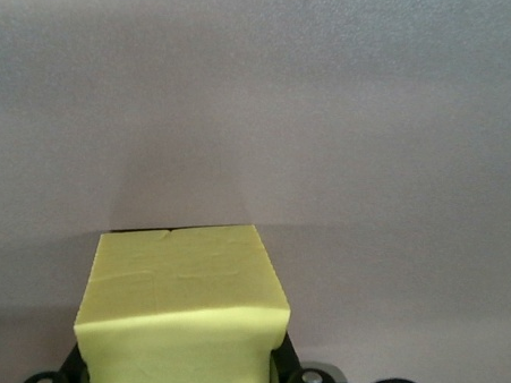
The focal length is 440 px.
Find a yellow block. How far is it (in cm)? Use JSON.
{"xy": [184, 314], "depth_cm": 12.5}
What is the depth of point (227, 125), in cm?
16.8
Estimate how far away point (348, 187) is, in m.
0.178
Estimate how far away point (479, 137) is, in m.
0.174
